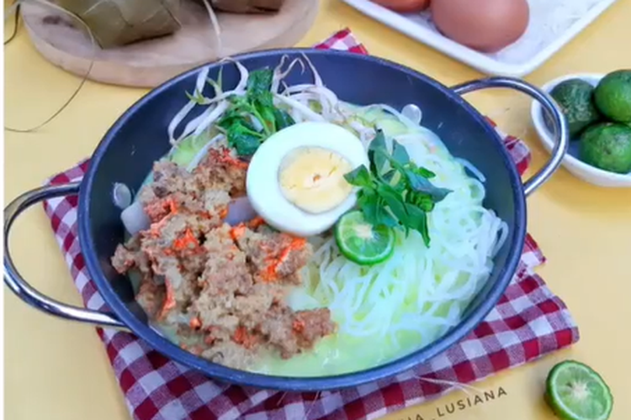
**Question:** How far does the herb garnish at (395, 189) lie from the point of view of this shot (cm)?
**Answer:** The depth is 46.9 cm.

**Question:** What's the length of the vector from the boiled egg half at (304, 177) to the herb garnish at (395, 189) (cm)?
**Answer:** It comes to 4.5 cm.

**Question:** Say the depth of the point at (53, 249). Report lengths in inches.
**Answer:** 21.0 in, roughly.

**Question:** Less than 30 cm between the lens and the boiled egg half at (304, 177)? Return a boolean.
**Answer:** False

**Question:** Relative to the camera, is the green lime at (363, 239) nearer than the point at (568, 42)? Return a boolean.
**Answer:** True

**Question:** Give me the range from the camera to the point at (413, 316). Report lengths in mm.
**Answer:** Depth: 469 mm.

